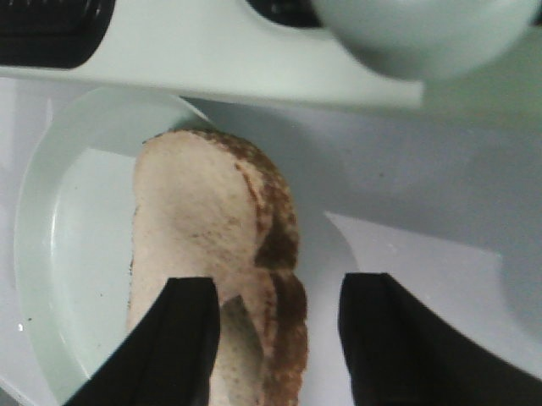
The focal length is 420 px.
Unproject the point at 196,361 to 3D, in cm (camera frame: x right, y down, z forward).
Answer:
(-1.4, 3.2, 7.9)

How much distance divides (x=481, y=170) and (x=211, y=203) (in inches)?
3.62

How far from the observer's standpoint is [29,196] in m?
0.24

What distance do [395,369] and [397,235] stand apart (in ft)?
0.26

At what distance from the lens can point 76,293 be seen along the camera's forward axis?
0.25 m

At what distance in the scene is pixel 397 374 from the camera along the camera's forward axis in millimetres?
78

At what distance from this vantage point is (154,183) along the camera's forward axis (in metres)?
0.17

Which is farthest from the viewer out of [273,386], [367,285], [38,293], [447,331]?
[38,293]

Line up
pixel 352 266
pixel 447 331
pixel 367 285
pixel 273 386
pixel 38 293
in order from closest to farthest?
pixel 447 331 < pixel 367 285 < pixel 273 386 < pixel 352 266 < pixel 38 293

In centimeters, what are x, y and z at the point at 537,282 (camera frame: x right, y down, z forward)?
(8.4, 2.8, 13.2)

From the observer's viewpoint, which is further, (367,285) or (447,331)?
(367,285)

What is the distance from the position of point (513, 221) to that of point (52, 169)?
0.23m

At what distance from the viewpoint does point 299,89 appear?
0.356 ft

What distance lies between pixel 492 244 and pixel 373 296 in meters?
0.06

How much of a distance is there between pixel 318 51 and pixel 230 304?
83mm

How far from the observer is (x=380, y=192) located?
157 millimetres

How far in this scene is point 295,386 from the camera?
0.13 metres

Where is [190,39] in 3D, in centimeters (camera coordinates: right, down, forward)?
(-2.3, -4.7, 12.7)

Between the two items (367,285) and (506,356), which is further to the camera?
(506,356)

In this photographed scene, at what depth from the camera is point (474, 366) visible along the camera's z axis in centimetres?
7.2

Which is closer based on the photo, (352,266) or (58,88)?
(352,266)

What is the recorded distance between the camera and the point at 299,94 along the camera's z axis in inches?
4.28

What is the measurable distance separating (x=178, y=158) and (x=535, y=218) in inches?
4.86
